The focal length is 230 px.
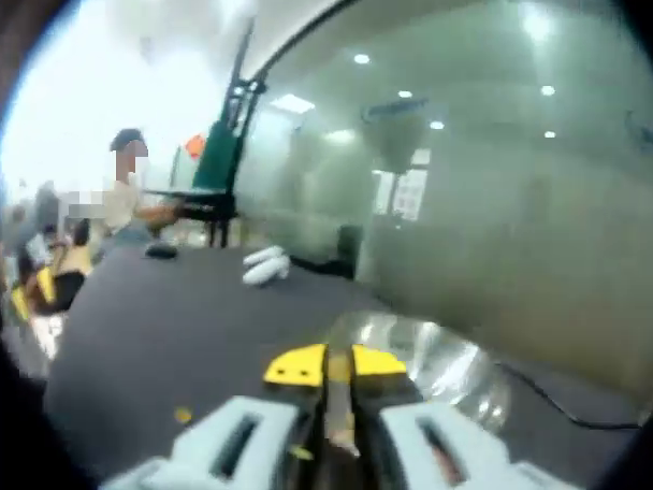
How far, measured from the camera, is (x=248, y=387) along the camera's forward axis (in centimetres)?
20.9

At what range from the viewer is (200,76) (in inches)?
94.79

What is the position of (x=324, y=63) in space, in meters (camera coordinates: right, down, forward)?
(-0.022, -0.945, 0.898)

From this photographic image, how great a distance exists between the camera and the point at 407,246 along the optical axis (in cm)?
56.5

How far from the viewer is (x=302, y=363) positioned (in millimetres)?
87

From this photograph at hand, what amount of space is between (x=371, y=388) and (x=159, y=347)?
293 millimetres

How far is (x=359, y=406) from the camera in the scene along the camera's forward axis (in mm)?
57

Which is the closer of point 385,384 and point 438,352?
point 385,384

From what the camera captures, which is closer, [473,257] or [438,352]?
[438,352]

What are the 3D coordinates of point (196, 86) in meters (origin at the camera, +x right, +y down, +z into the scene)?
(-2.131, -2.510, 2.482)

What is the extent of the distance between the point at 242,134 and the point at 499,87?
900 millimetres

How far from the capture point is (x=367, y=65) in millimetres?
657

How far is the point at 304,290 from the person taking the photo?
520mm

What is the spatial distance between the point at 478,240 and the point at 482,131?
0.829 feet

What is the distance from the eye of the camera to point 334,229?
803mm

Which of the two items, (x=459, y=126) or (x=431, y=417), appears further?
(x=459, y=126)

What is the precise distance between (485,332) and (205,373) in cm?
51.7

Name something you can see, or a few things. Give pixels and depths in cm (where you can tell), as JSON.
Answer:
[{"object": "person", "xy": [124, 192]}, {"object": "bowl", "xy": [435, 362], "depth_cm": 20.5}]
